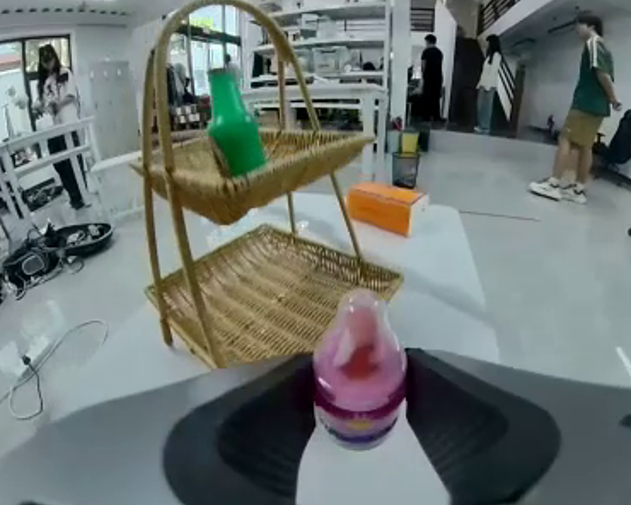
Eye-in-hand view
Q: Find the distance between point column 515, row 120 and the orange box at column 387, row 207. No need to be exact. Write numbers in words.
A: five thousand five hundred ninety millimetres
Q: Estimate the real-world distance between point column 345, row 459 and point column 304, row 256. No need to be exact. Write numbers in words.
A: two hundred sixty-nine millimetres
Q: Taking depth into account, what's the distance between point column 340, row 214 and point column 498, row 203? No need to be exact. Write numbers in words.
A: one thousand six hundred seventy-eight millimetres
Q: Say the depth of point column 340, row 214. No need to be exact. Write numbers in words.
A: five hundred seventy-five millimetres
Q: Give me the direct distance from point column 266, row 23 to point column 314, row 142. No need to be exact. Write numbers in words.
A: one hundred twenty millimetres
